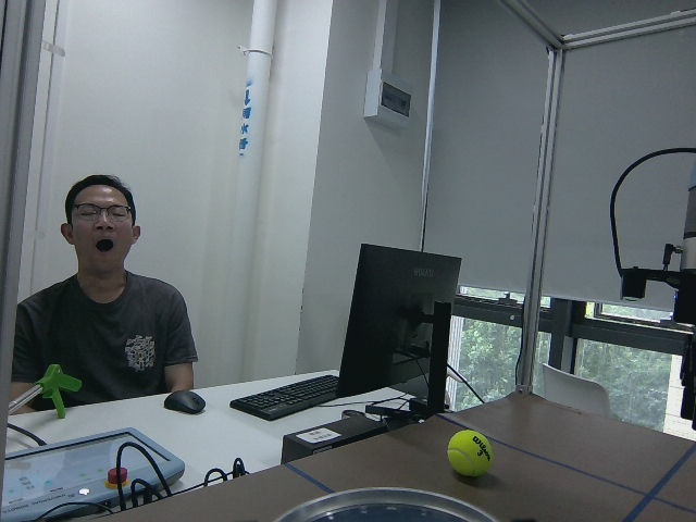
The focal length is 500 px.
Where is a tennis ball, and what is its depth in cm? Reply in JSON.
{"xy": [470, 451], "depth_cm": 76.8}
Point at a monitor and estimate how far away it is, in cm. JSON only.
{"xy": [397, 337], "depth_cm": 115.9}
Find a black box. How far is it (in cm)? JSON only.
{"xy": [306, 443], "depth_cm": 93.4}
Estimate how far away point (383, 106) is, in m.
2.62
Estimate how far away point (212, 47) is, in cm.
249.5
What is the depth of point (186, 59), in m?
2.41
